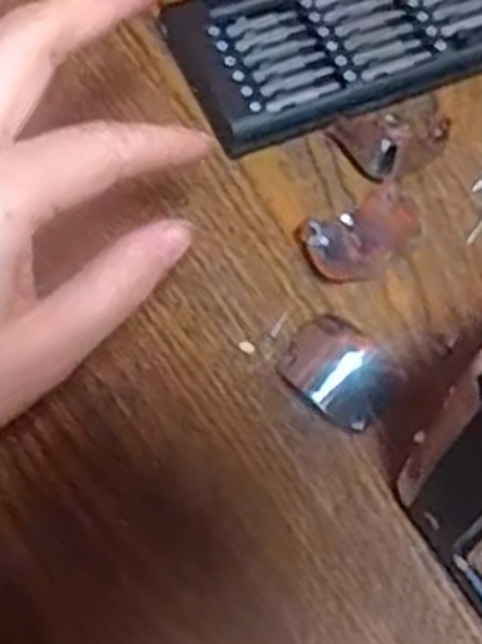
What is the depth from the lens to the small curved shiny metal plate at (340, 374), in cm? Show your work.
Edge pixels: (291, 339), (387, 409)
Real span parallel to the image plane ≈ 3.7 cm
Span in the image = √((387 - 291)² + (409 - 339)²) = 119 px
Focal length ≈ 1010 px
Depth = focal length × real span / span in the image = 1010 × 3.7 / 119 = 31.4 cm
